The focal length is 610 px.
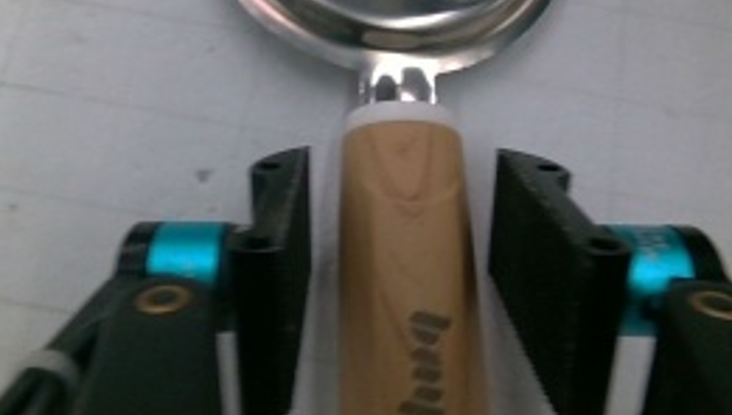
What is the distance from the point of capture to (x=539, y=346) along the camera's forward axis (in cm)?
8.0

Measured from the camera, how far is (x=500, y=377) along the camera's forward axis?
0.362ft

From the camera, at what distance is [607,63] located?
0.12 meters

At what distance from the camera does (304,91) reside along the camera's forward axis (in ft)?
0.38

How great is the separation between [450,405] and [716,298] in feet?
0.11

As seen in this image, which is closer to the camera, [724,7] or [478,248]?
[478,248]

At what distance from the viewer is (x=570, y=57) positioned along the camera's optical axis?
12.2cm

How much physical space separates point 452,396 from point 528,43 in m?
0.07

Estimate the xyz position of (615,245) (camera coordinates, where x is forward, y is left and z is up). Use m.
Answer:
(0.070, -0.028, -0.004)

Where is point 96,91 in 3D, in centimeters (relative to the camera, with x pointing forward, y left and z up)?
(11.4, 5.2, 2.2)

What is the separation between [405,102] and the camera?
8.9cm

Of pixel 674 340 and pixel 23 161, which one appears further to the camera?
pixel 23 161

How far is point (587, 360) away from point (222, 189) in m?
0.07

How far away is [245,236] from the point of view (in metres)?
0.07

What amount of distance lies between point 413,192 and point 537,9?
0.05m

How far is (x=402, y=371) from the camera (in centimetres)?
7.9

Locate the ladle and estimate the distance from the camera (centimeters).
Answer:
(396, 116), 8.8 centimeters
